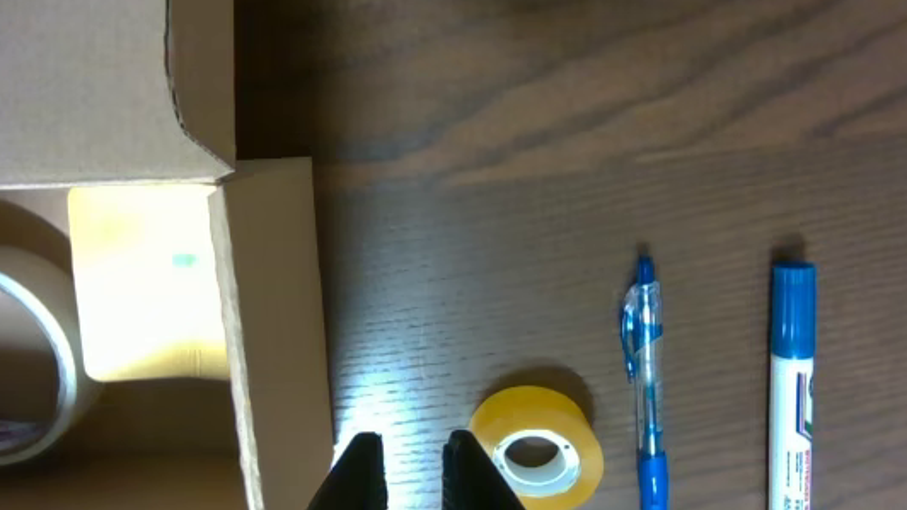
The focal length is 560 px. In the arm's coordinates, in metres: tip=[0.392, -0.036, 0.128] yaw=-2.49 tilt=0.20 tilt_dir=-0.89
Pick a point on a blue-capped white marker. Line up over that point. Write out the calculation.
Blue-capped white marker: at (795, 273)
Where the gripper would land: (416, 278)
Gap right in the image ≈ 0.148 m
Gap up in the image ≈ 0.006 m
Image right, in the arm's axes = (cos(yaw), sin(yaw)) = (cos(-2.49), sin(-2.49)) = (-0.795, -0.606)
Image up, in the arm's axes = (-sin(yaw), cos(yaw)) = (0.606, -0.795)
Move = gap right * image right + gap up * image up = 0.148 * (-0.795, -0.606) + 0.006 * (0.606, -0.795) = (-0.114, -0.094) m
New position = tip + move = (0.392, -0.036) + (-0.114, -0.094) = (0.278, -0.130) m
Length of the move = sqrt((-0.114)^2 + (-0.094)^2) = 0.148 m
Lined up to begin with (within 0.02 m)? 0.148 >= 0.02, so no
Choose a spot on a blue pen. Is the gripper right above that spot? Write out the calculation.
Blue pen: at (643, 328)
Where the gripper would land: (416, 278)
Gap right in the image ≈ 0.093 m
Gap up in the image ≈ -0.018 m
Image right, in the arm's axes = (cos(yaw), sin(yaw)) = (cos(-2.49), sin(-2.49)) = (-0.795, -0.606)
Image up, in the arm's axes = (-sin(yaw), cos(yaw)) = (0.606, -0.795)
Move = gap right * image right + gap up * image up = 0.093 * (-0.795, -0.606) + (-0.018) * (0.606, -0.795) = (-0.085, -0.042) m
New position = tip + move = (0.392, -0.036) + (-0.085, -0.042) = (0.307, -0.078) m
Length of the move = sqrt((-0.085)^2 + (-0.042)^2) = 0.095 m
Lined up (within 0.02 m)? 0.095 >= 0.02, so no
